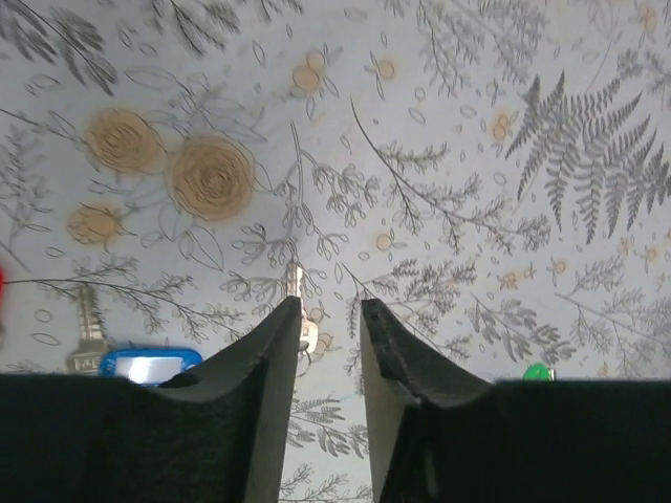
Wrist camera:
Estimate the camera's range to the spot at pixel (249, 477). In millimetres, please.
About 68 mm from the camera.
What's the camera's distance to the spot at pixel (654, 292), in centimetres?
About 31.3 cm.
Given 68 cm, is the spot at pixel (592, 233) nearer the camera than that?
yes
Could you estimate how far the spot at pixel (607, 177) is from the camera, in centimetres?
Roughly 27.0 cm.
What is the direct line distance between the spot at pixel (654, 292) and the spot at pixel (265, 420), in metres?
It's about 0.350 m.
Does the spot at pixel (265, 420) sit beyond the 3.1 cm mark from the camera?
yes
